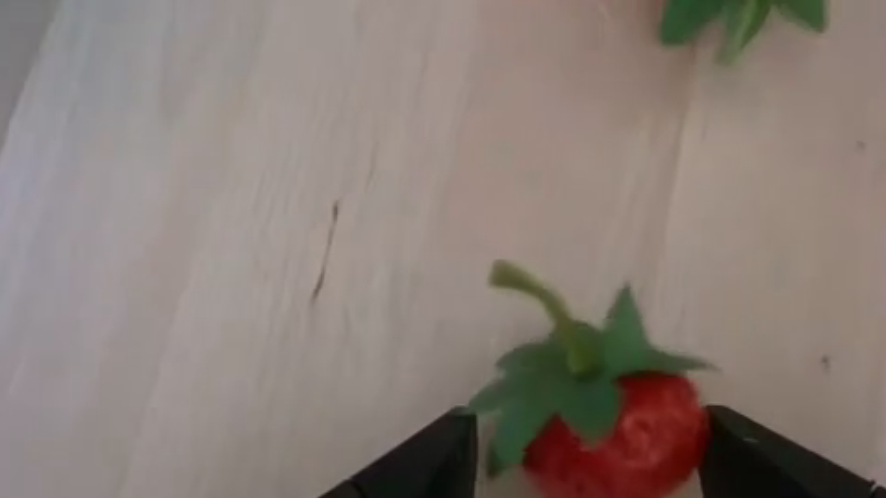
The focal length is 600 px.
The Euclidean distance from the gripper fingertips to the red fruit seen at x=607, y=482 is 0.020m.
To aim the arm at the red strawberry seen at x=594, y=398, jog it 0.001m to the right and 0.014m up.
